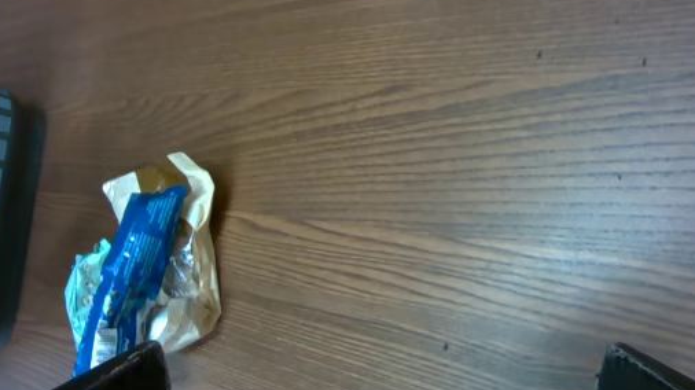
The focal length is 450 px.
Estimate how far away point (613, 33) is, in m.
0.298
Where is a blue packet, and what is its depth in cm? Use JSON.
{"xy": [135, 264], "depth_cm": 37.7}
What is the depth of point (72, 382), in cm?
7.3
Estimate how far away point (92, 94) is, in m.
0.576
